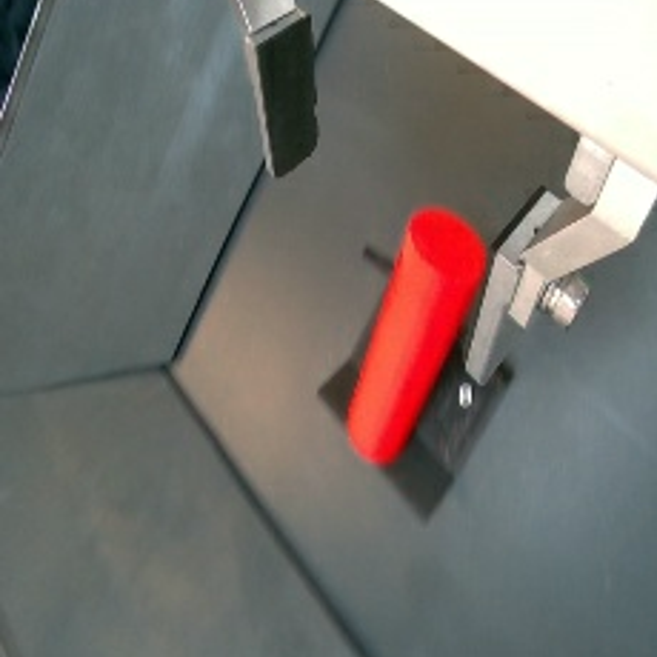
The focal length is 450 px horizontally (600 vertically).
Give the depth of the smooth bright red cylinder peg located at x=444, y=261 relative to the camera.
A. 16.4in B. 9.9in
B
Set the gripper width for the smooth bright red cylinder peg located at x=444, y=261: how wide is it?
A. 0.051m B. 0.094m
A
